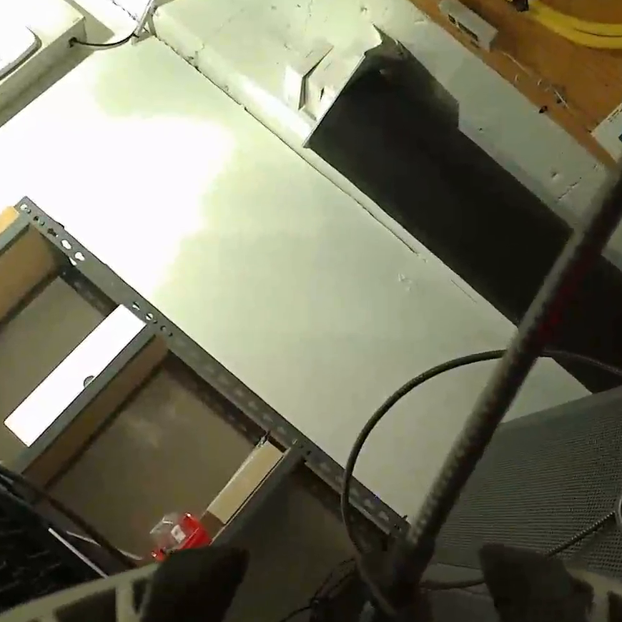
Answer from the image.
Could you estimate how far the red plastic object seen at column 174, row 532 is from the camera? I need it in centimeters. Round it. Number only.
137
